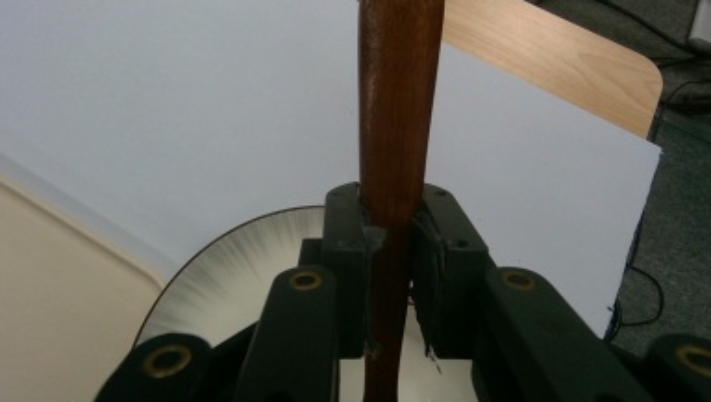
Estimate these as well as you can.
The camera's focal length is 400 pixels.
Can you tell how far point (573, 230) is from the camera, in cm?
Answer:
25.1 cm
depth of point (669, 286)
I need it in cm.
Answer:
97.6 cm
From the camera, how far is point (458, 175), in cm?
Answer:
25.8 cm
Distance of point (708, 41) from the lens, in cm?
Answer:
114.0 cm
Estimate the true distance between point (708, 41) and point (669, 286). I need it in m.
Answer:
0.721 m
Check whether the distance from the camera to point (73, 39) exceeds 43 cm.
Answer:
no
